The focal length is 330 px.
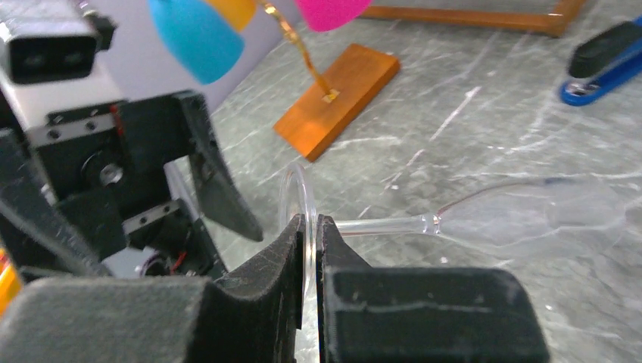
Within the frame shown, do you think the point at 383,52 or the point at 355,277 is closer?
the point at 355,277

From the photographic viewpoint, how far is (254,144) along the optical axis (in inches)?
24.41

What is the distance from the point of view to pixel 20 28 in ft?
0.52

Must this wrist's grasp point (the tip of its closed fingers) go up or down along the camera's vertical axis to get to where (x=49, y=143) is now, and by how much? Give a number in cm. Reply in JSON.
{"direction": "up", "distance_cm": 4.0}

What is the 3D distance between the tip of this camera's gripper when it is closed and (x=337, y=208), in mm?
302

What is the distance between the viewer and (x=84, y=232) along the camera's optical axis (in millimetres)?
209

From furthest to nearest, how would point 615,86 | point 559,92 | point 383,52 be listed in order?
point 383,52 > point 559,92 > point 615,86

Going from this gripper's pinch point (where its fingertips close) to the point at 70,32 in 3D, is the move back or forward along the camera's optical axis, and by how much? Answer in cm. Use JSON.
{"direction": "forward", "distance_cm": 2.4}

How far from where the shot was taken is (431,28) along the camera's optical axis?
53.0cm

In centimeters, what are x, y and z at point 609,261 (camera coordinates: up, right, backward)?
(-7.0, 24.2, -27.8)

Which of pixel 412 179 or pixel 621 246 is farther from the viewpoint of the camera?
pixel 412 179

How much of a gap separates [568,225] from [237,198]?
300mm

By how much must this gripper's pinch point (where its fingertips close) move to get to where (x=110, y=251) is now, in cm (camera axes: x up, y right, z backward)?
(-3.1, -14.3, -7.5)

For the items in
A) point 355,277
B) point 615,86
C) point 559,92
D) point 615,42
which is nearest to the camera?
point 355,277

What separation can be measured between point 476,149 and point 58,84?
392 mm

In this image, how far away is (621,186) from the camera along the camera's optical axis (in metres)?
0.30

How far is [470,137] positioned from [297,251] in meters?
0.36

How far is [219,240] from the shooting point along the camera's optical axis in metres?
0.54

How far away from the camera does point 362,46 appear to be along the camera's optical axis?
562 mm

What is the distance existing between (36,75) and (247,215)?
14.7 centimetres

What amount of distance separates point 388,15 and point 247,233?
49.9 centimetres

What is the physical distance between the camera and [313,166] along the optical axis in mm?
512

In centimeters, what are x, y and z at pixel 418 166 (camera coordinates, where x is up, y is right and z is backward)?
(1.7, 11.6, -41.8)

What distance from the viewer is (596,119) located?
338 mm

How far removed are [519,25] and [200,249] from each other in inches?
22.29

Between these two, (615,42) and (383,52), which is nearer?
(615,42)

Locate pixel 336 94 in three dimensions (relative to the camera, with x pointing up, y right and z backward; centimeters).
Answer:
(14.0, 1.6, -53.5)
